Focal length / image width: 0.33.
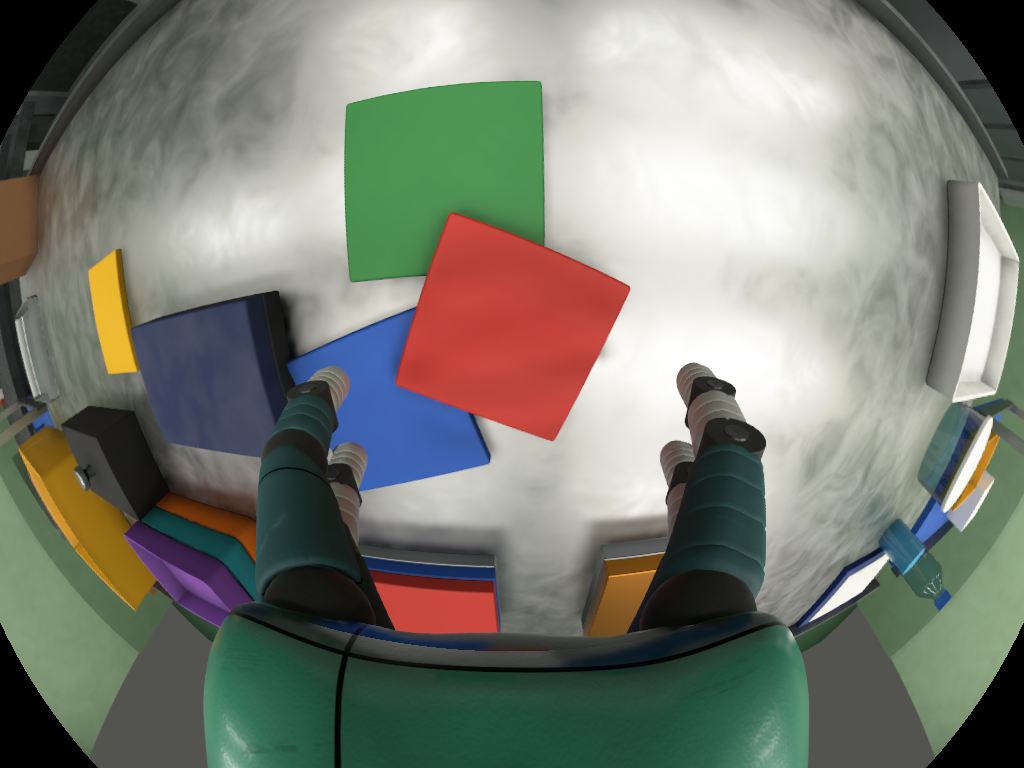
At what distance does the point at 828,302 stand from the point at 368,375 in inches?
13.28

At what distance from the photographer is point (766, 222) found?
0.160m

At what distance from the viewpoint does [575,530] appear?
0.843 ft

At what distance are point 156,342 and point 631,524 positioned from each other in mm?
413

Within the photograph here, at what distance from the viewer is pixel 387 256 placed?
0.549ft

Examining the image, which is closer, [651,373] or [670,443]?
[670,443]

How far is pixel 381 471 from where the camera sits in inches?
8.80

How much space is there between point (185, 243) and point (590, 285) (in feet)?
0.993

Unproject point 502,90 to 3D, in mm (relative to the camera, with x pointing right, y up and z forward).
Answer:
(-5, 153, 131)

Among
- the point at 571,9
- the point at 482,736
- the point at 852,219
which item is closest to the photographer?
the point at 482,736

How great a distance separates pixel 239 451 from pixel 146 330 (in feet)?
0.432

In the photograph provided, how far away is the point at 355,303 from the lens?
0.614 feet

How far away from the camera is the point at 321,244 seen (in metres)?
0.172

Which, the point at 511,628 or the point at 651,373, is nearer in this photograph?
the point at 651,373

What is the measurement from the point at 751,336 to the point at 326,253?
0.280m

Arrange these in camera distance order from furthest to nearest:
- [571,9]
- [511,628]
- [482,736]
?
[511,628]
[571,9]
[482,736]

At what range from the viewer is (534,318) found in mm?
171

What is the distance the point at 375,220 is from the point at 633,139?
15.0cm

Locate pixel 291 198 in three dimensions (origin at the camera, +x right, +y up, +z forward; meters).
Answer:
(-0.138, 0.116, 0.159)

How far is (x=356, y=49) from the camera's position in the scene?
120mm

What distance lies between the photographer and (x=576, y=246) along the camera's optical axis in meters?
0.174

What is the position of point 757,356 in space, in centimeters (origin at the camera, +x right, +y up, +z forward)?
(17.3, 1.9, 19.6)

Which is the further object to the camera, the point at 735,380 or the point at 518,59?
the point at 735,380
